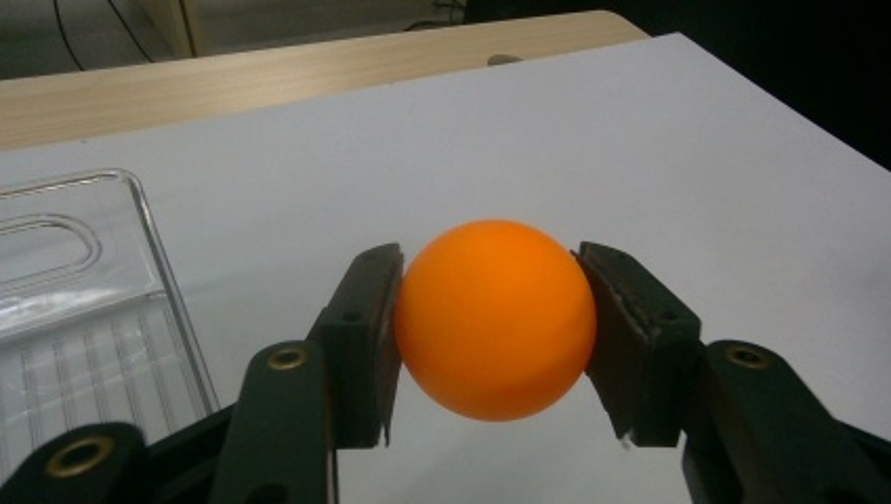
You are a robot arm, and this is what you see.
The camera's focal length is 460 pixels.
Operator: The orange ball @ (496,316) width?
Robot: 3.4 cm
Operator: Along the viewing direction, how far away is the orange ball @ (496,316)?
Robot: 6.8 cm
